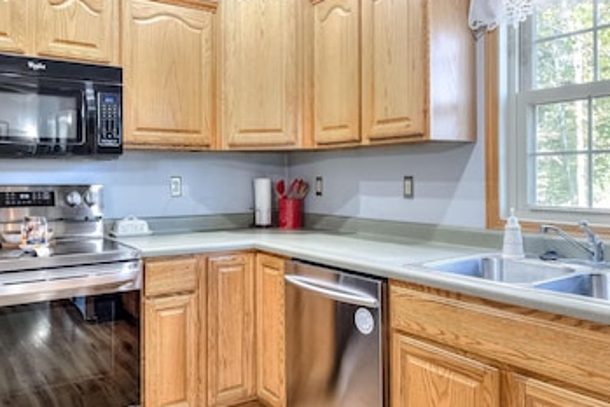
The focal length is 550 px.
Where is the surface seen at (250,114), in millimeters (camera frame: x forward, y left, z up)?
(2822, 286, 461)

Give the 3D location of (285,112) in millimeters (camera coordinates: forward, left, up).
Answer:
(2810, 104, 466)

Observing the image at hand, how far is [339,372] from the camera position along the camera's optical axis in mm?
2117

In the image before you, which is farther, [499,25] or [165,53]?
[165,53]

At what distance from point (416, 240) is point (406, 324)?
2.71 feet

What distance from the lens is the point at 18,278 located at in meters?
1.94

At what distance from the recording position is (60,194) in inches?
101

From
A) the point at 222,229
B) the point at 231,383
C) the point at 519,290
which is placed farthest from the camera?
the point at 222,229

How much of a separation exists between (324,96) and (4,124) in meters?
1.46

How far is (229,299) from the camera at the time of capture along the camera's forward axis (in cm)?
252

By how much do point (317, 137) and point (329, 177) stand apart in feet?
1.40

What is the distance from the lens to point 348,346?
2061mm

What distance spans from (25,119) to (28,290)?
0.78 m

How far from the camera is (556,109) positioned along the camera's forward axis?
223 centimetres

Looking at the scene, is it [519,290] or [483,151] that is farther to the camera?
[483,151]

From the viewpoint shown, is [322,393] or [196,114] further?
[196,114]

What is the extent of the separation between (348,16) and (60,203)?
1637mm

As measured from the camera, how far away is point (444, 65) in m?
2.27

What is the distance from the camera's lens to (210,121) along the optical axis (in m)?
2.83

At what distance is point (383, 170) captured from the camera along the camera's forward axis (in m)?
2.82

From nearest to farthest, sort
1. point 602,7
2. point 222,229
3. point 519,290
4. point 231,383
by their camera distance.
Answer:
point 519,290 → point 602,7 → point 231,383 → point 222,229

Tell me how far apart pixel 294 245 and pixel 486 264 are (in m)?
0.80

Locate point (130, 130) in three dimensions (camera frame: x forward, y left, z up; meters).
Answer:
(2.58, 0.84, 0.35)
